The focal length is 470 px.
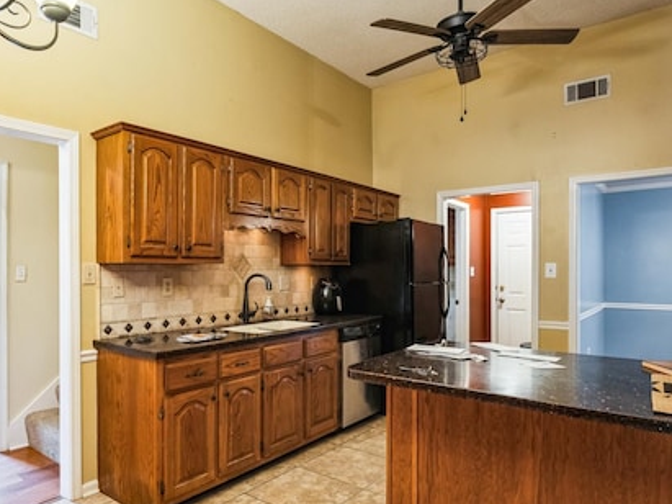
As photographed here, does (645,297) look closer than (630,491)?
No

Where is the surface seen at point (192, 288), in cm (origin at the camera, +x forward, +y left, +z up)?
(330, 104, -27)

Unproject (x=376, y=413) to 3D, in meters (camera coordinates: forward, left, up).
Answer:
(4.31, -0.35, -1.46)

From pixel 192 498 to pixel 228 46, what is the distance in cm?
322

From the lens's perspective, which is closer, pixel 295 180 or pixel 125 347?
pixel 125 347

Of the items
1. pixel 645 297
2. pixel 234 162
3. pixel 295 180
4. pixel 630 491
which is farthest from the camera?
pixel 645 297

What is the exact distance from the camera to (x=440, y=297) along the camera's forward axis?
187 inches

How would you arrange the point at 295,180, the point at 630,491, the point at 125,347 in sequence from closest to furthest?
the point at 630,491
the point at 125,347
the point at 295,180

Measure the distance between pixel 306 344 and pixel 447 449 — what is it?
1528 mm

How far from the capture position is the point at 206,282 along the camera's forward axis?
11.2 ft

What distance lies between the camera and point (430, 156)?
5.09 metres

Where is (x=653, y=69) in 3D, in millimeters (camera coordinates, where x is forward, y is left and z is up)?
(4077, -2445, 1417)

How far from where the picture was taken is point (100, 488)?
2646 millimetres

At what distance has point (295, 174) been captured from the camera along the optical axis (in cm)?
384

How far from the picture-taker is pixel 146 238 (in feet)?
8.61

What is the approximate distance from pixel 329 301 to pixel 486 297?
314 cm

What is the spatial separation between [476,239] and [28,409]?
544 centimetres

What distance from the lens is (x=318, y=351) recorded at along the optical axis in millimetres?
3492

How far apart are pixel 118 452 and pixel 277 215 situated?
6.44 ft

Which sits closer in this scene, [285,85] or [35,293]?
[35,293]

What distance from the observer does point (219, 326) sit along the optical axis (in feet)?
11.3

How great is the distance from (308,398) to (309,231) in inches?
54.4

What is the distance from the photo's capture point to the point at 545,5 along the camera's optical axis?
3.90 meters
